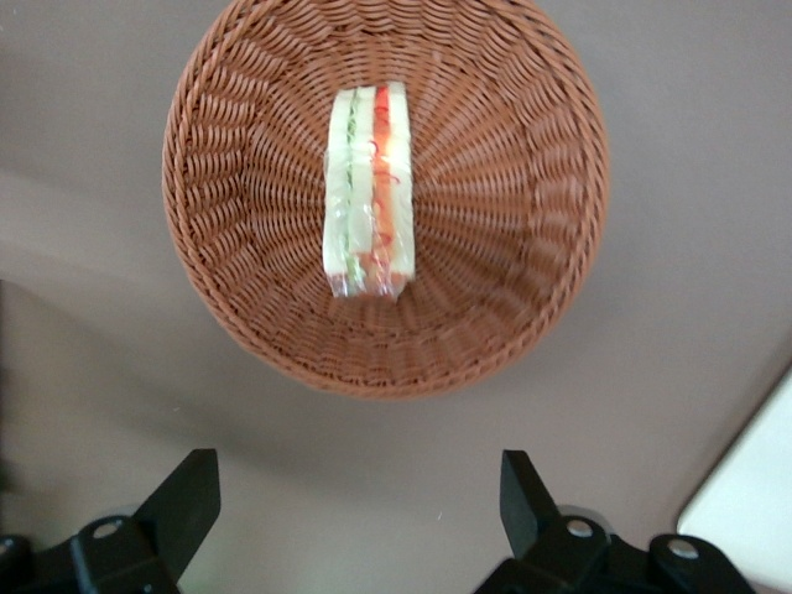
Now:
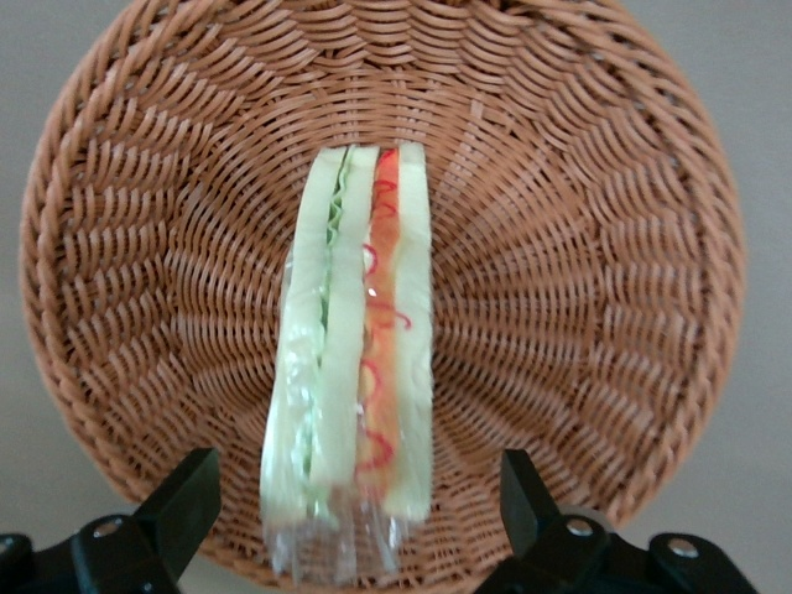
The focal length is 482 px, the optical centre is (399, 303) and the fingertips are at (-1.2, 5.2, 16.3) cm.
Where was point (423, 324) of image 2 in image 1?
[407, 181]
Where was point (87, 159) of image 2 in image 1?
[199, 106]
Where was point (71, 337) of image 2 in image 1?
[192, 224]
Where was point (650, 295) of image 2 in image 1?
[557, 169]
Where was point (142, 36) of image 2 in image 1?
[232, 27]
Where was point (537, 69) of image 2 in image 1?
[469, 26]
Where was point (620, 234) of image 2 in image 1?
[537, 131]
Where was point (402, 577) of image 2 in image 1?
[412, 378]
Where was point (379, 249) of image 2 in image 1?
[378, 142]
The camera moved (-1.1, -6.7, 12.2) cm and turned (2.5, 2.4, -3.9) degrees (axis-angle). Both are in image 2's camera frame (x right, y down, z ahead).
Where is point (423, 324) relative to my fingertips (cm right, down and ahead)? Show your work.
Match in image 1: (407, 181)
Lens distortion: small
Without the rotation = (407, 181) rotated by (-2.5, -2.4, 3.9) degrees = (394, 203)
Shift in y = 203 - 324 = -121 px
Pixels from centre = 203 - 303 = -100 px
Depth = (focal length * move down - pixels from centre * move ahead) / shift = (482 * (-6.7) - (-100) * 12.2) / (-121) = (-3229.4 - (-1220)) / (-121) = -2009.4 / (-121) = 16.6 cm
Right of the camera = (x - centre x) * depth / focal length = (423 - 399) * 16.6 / 482 = 0.8 cm
Down from the camera = (y - centre y) * depth / focal length = (324 - 303) * 16.6 / 482 = 0.7 cm
From the fingertips = (right, down, depth) - fingertips = (0.8, 0.7, 16.6) - (-1.2, 5.2, 16.3) = (2.0, -4.5, 0.3) cm
Between the fingers? no
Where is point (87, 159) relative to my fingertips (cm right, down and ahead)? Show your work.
Match in image 1: (199, 106)
Lens distortion: small
Without the rotation = (199, 106) rotated by (-2.5, -2.4, 3.9) degrees = (192, 113)
Shift in x = 192 - 87 = 105 px
Pixels from centre = 192 - 399 = -207 px
Depth = (focal length * move right - pixels from centre * move ahead) / shift = (482 * (-1.1) - (-207) * 12.2) / 105 = (-530.2 - (-2525.4)) / 105 = 1995.2 / 105 = 19.0 cm
Right of the camera ~ -12.4 cm
Down from the camera ~ -5.8 cm
From the fingertips = (right, down, depth) - fingertips = (-12.4, -5.8, 19.0) - (-1.2, 5.2, 16.3) = (-11.2, -11.0, 2.7) cm
Between the fingers? no
